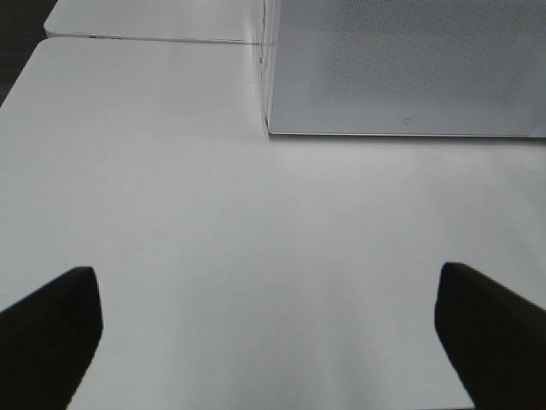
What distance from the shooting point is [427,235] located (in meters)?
0.44

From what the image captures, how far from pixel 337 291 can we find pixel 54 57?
54.5 centimetres

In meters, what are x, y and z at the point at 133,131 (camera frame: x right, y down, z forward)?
(-0.175, -0.070, 0.535)

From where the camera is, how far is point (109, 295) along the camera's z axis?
14.99 inches

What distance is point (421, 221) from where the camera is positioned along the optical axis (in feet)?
1.49

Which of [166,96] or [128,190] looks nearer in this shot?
[128,190]

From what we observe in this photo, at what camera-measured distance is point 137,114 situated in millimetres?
558

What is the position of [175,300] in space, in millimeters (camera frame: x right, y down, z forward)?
(-87, 103, 382)

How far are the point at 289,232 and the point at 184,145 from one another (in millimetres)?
181

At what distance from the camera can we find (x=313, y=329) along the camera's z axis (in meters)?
0.37

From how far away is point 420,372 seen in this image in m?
0.35

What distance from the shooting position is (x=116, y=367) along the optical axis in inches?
13.36

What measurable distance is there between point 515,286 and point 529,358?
37.4 cm

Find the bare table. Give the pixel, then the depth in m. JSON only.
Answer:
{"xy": [214, 214], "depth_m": 0.450}

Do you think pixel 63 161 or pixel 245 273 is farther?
pixel 63 161

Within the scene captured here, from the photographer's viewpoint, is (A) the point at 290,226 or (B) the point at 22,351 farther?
(A) the point at 290,226

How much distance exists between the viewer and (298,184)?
48.5 cm

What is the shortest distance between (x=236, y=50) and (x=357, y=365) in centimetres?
50.4
